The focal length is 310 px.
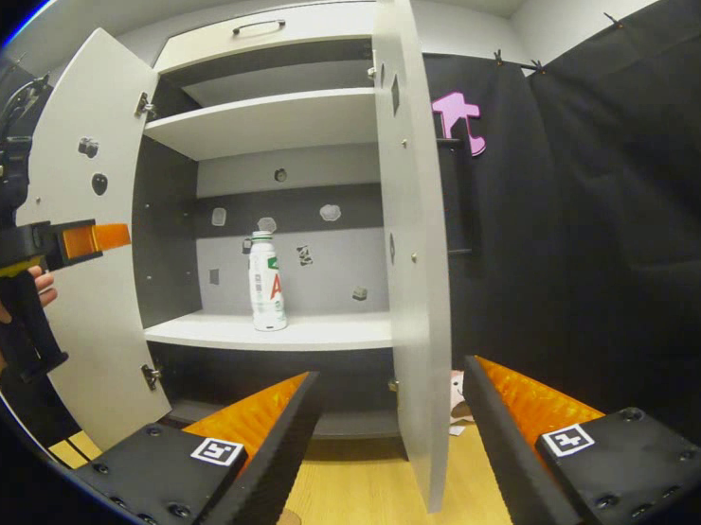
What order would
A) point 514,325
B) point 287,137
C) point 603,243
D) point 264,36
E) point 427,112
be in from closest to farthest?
point 427,112 → point 264,36 → point 287,137 → point 603,243 → point 514,325

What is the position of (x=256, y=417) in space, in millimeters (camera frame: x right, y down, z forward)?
(-40, 72, 104)

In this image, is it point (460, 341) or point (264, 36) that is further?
point (460, 341)

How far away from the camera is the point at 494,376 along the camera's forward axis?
0.120m

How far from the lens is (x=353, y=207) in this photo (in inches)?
27.92

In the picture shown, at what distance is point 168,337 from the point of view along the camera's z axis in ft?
1.461

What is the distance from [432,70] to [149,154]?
37.57 inches

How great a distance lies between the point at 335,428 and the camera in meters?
0.507

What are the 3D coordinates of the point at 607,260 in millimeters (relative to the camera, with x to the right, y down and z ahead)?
(807, 13, 703)

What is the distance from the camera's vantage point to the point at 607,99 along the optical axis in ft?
1.805

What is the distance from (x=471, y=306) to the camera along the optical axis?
901 millimetres

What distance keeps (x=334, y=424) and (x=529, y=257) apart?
2.642ft

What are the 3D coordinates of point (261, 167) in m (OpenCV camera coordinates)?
(-0.226, -0.262, 0.697)

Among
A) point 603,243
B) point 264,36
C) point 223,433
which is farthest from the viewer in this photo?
point 603,243

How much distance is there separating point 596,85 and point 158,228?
1.322 metres

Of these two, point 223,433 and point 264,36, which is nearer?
point 223,433

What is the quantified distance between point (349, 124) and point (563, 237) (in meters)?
0.840

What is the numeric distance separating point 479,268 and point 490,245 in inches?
3.48

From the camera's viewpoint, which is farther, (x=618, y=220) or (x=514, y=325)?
(x=514, y=325)

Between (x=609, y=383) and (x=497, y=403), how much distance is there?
1.082 m

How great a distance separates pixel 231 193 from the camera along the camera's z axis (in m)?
0.703

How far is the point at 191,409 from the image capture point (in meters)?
0.488

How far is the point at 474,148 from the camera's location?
2.775 ft
